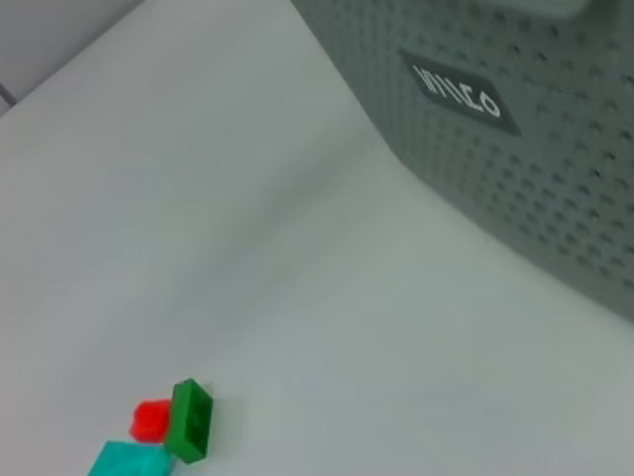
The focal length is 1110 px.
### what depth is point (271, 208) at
53.3 cm

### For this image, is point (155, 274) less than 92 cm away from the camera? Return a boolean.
True

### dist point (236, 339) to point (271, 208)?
8.1 cm

